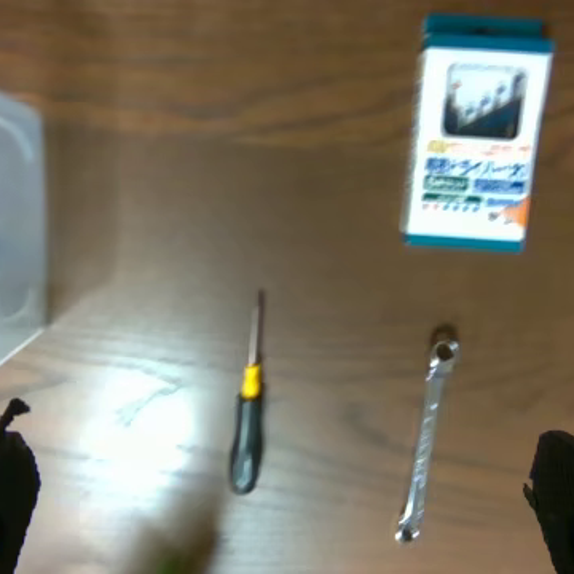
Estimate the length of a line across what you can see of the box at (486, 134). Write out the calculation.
Actual span ≈ 7.5 cm
Edge pixels: (416, 126), (536, 140)
Span in the image = sqrt((536 - 416)^2 + (140 - 126)^2) = 121 px
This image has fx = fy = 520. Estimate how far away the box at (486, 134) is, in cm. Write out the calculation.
Distance = focal length * actual span / span in the image = 520 * 7.5 / 121 = 32.2 cm
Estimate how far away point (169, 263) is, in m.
0.371
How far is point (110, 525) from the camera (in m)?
0.412
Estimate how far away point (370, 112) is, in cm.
34.5
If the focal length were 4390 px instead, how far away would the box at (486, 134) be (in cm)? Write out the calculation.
Distance = focal length * actual span / span in the image = 4390 * 7.5 / 121 = 272.1 cm
